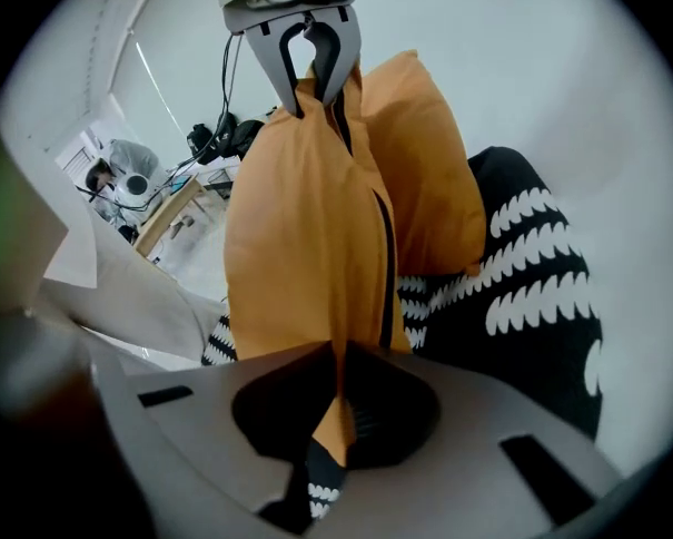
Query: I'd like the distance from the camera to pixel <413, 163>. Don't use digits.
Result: twenty centimetres
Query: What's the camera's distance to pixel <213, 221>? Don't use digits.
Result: one hundred fifty-nine centimetres
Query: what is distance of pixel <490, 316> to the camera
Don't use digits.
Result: seventeen centimetres
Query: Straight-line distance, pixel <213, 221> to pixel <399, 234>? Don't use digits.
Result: two hundred three centimetres
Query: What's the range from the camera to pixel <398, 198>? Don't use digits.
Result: twenty-four centimetres
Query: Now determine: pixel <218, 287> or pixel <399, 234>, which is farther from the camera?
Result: pixel <218, 287>
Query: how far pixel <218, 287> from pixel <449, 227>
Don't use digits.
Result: one hundred thirty-two centimetres
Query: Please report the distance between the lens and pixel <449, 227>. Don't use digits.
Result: twenty-one centimetres
